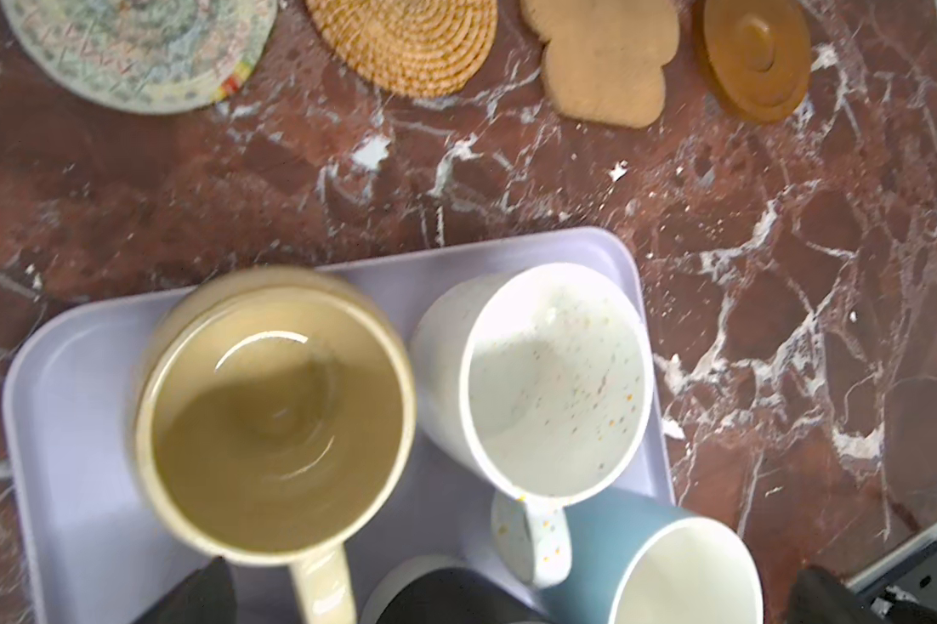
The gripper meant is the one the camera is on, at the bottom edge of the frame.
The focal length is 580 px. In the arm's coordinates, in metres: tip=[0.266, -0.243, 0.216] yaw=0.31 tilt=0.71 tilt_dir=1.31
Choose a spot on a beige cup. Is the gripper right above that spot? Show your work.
Beige cup: pixel (275, 398)
Going straight down, the gripper lands at: (342, 455)
Error right in the picture ~ -0.022 m
Error up in the picture ~ 0.017 m
Picture right, in the arm's axes = (cos(yaw), sin(yaw)) = (cos(0.31), sin(0.31)) = (0.952, 0.305)
Picture up, in the arm's axes = (-sin(yaw), cos(yaw)) = (-0.305, 0.952)
Move = error right * picture right + error up * picture up = -0.022 * (0.952, 0.305) + 0.017 * (-0.305, 0.952) = (-0.026, 0.009) m
New position = tip + move = (0.266, -0.243) + (-0.026, 0.009) = (0.240, -0.234) m
Length of the move = sqrt((-0.026)**2 + 0.009**2) = 0.028 m
Lined up (within 0.02 m)? 0.028 >= 0.02, so no
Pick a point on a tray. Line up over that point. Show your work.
Tray: pixel (105, 558)
Going straight down, the gripper lands at: (342, 455)
Error right in the picture ~ -0.084 m
Error up in the picture ~ -0.042 m
Picture right, in the arm's axes = (cos(yaw), sin(yaw)) = (cos(0.31), sin(0.31)) = (0.952, 0.305)
Picture up, in the arm's axes = (-sin(yaw), cos(yaw)) = (-0.305, 0.952)
Move = error right * picture right + error up * picture up = -0.084 * (0.952, 0.305) + (-0.042) * (-0.305, 0.952) = (-0.067, -0.066) m
New position = tip + move = (0.266, -0.243) + (-0.067, -0.066) = (0.199, -0.309) m
Length of the move = sqrt((-0.067)**2 + (-0.066)**2) = 0.094 m
Lined up already (within 0.02 m)? 0.094 >= 0.02, so no
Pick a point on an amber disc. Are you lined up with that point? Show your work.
Amber disc: pixel (752, 33)
Going straight down, the gripper lands at: (342, 455)
Error right in the picture ~ 0.293 m
Error up in the picture ~ 0.253 m
Picture right, in the arm's axes = (cos(yaw), sin(yaw)) = (cos(0.31), sin(0.31)) = (0.952, 0.305)
Picture up, in the arm's axes = (-sin(yaw), cos(yaw)) = (-0.305, 0.952)
Move = error right * picture right + error up * picture up = 0.293 * (0.952, 0.305) + 0.253 * (-0.305, 0.952) = (0.202, 0.330) m
New position = tip + move = (0.266, -0.243) + (0.202, 0.330) = (0.468, 0.087) m
Length of the move = sqrt(0.202**2 + 0.330**2) = 0.387 m
Lined up (within 0.02 m)? 0.387 >= 0.02, so no
